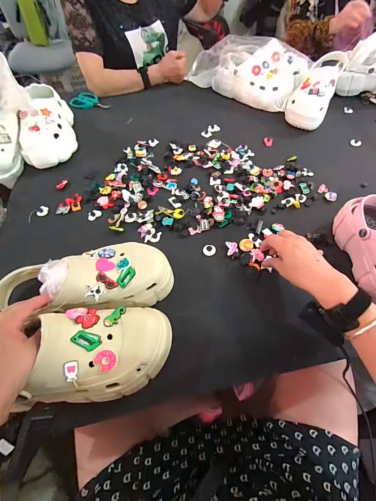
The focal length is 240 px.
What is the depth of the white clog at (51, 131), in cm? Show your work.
Opposite edges: (45, 84), (45, 169)
True size ~ 22.6 cm
Size in the image = 169 - 84 = 85 px
Distance = focal length * true size / size in the image = 240 * 22.6 / 85 = 63.8 cm
